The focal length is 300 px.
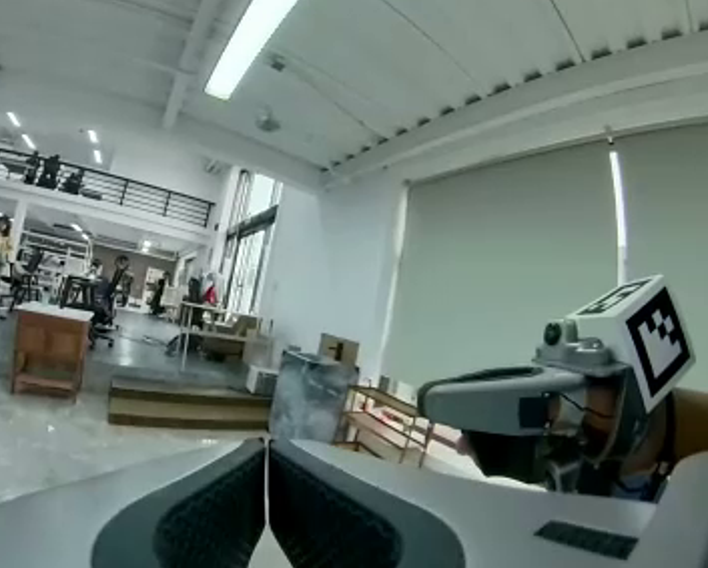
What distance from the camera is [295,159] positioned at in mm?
3394

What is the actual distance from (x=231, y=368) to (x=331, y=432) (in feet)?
5.92

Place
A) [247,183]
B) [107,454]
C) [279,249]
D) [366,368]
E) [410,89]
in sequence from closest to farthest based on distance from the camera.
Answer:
[107,454]
[410,89]
[366,368]
[279,249]
[247,183]

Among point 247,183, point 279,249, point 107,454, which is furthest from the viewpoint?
point 247,183

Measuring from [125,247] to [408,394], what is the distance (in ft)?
15.46

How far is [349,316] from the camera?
3010mm

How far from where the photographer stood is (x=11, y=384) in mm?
1350

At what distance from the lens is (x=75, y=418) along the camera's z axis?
1.51 metres

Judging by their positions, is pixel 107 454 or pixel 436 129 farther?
pixel 436 129

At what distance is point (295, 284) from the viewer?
12.485 feet

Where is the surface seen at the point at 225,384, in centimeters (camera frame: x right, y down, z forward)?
(-131.4, 107.8, 289.3)

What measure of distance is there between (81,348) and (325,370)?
6.826ft

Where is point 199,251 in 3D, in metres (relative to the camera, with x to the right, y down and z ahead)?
(-2.558, -0.570, 4.619)

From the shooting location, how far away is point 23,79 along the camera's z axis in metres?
1.39

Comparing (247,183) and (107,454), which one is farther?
(247,183)

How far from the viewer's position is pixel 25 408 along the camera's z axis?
1.28 meters

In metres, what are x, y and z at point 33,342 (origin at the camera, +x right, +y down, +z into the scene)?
(-2.473, 0.465, 1.496)

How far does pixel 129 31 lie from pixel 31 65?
122.5 cm

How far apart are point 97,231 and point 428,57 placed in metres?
4.97

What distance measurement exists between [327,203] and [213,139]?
4.948ft

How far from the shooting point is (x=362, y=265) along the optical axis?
9.923 ft

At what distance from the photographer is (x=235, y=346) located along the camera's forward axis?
13.157 feet

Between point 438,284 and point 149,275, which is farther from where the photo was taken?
point 149,275
